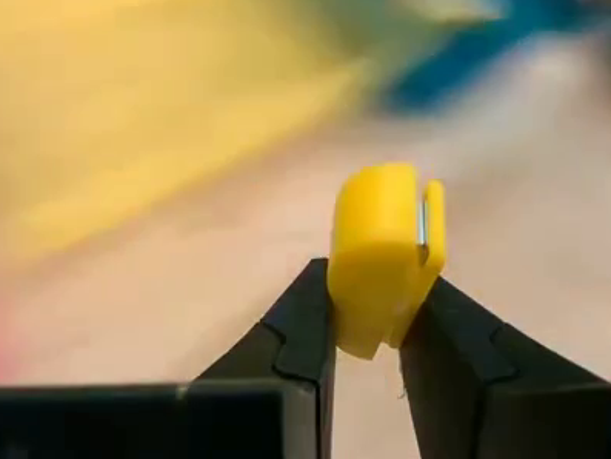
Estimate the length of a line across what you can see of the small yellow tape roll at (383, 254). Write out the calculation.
Actual size ≈ 1.9 cm
Opposite edges: (328, 261), (445, 261)
Size in the image = 445 - 328 = 117 px
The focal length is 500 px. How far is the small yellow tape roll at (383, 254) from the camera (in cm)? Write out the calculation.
Distance = focal length * actual size / size in the image = 500 * 1.9 / 117 = 8.1 cm
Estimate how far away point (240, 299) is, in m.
0.253
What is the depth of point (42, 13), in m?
0.271
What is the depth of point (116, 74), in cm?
27.6
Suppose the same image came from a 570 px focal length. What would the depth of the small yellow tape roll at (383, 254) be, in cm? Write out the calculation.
Distance = focal length * actual size / size in the image = 570 * 1.9 / 117 = 9.3 cm
